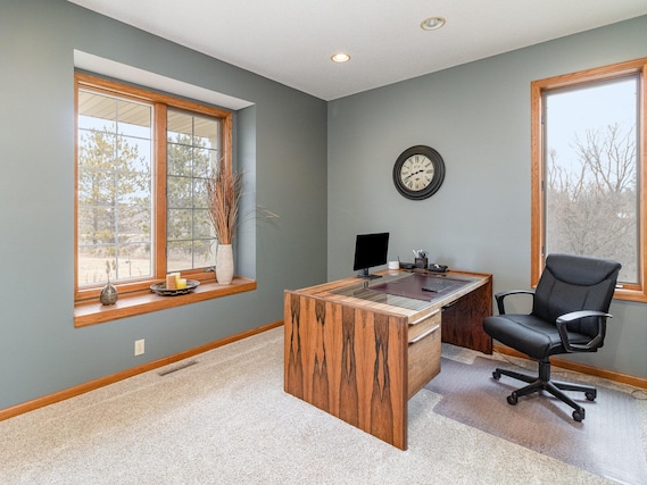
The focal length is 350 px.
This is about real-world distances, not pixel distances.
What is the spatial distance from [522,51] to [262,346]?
138 inches

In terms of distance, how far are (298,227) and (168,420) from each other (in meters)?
2.42

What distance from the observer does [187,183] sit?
3453 millimetres

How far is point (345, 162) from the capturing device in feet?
14.1

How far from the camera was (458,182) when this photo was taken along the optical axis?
340 centimetres

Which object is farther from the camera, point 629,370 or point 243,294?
point 243,294

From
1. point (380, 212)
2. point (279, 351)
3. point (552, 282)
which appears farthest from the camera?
point (380, 212)

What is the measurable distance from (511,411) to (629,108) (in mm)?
2415

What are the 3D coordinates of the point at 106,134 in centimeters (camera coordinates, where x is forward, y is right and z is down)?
(288, -179, -89)

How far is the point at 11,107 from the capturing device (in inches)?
83.6

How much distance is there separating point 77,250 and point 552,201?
3.90m

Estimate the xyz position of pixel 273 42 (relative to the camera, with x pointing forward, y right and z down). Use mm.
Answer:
(2887, -412, -1640)

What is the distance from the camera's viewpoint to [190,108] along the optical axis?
341 cm

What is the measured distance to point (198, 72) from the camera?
3055 mm

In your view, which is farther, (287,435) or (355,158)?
(355,158)

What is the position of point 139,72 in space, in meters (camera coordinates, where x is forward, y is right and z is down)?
(2.73, -1.44, -1.33)

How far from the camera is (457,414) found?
7.37 ft

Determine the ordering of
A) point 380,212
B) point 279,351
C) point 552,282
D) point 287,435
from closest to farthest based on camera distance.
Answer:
1. point 287,435
2. point 552,282
3. point 279,351
4. point 380,212

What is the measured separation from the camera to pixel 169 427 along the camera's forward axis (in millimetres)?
2092

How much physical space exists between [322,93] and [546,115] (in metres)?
2.31

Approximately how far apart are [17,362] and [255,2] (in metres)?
2.77

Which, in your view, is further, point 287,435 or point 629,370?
point 629,370

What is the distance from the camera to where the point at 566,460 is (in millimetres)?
1820
